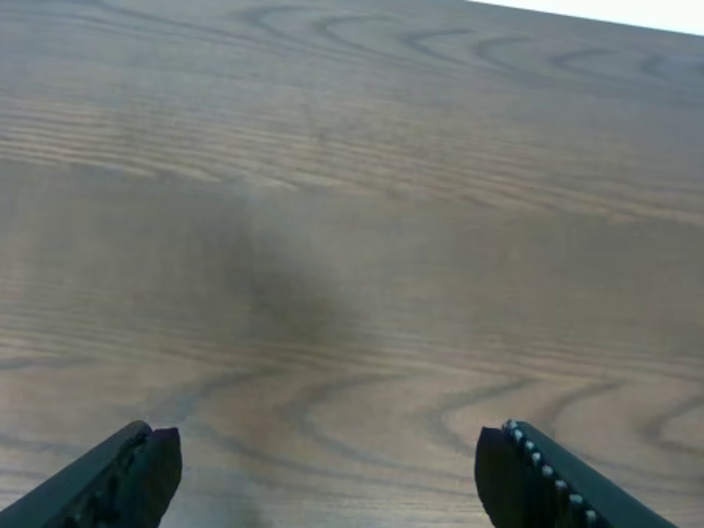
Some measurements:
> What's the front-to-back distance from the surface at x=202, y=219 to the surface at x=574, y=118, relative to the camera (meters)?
Roughly 0.164 metres farther from the camera.
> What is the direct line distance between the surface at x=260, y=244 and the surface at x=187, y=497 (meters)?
They're about 0.214 metres apart.
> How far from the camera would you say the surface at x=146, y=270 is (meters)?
Depth: 0.431 metres.
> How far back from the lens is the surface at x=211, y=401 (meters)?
Depth: 0.389 metres.
